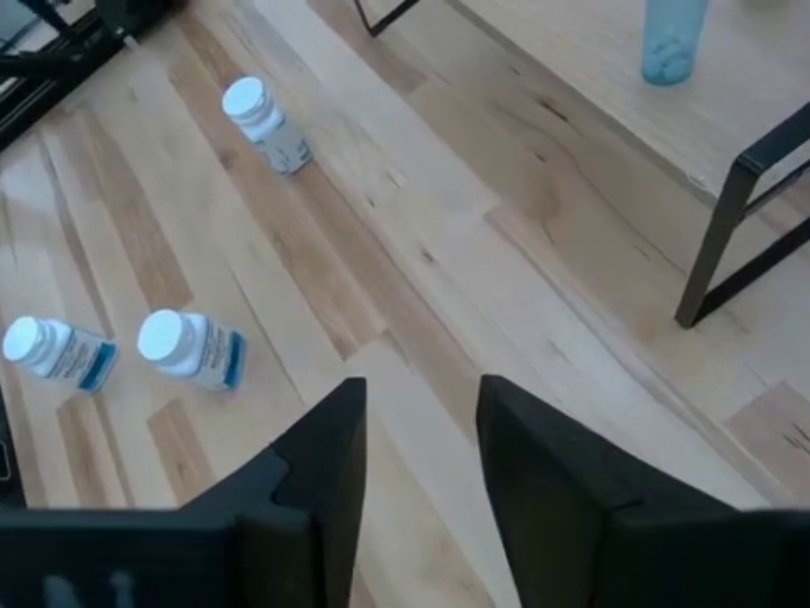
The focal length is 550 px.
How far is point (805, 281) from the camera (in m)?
0.335
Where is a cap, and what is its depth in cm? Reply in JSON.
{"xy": [166, 335], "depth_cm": 39.3}
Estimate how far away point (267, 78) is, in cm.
58.1
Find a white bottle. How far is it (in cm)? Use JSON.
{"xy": [252, 108], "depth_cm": 44.7}
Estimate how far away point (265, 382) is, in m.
0.448
